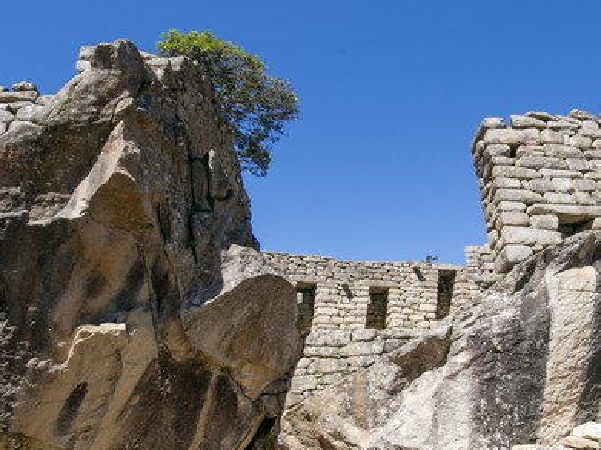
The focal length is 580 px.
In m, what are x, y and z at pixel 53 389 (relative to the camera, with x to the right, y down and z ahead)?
(-2.31, 1.58, 5.72)

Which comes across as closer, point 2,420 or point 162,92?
point 2,420

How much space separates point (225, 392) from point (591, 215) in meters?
4.77

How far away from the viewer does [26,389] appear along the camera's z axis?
5.64m

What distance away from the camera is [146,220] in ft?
20.0

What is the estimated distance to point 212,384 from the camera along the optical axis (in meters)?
6.54

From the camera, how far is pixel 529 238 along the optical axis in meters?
6.50

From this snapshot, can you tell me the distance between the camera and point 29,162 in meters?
5.87

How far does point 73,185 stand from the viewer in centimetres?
601

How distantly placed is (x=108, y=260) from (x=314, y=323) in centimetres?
959

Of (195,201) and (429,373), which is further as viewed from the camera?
(195,201)

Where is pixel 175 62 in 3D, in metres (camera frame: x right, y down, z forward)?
(-1.45, -1.94, 7.39)

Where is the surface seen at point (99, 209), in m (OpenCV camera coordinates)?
(-1.90, -0.13, 5.89)

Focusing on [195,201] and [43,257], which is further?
[195,201]

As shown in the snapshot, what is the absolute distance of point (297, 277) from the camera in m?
15.3

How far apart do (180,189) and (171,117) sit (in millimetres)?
805

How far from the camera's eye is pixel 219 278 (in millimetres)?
6722

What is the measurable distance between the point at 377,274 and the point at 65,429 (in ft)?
35.2

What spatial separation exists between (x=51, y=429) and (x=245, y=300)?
7.45ft

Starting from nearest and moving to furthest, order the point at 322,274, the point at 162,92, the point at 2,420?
the point at 2,420 → the point at 162,92 → the point at 322,274

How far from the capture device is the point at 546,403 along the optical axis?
562cm

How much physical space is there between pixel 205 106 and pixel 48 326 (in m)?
3.56

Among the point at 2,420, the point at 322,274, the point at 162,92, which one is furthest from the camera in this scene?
the point at 322,274
